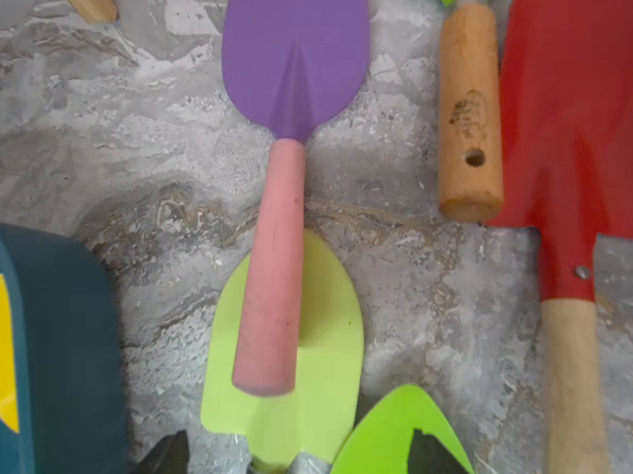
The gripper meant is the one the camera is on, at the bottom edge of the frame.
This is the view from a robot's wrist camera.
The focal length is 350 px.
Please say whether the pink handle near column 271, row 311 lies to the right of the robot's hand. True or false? False
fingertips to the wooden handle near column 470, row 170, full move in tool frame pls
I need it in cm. right 5.9; up 5.6; forward 6.3
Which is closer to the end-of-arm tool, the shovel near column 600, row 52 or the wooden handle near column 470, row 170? wooden handle
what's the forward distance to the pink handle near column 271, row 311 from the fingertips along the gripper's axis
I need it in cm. 5.3
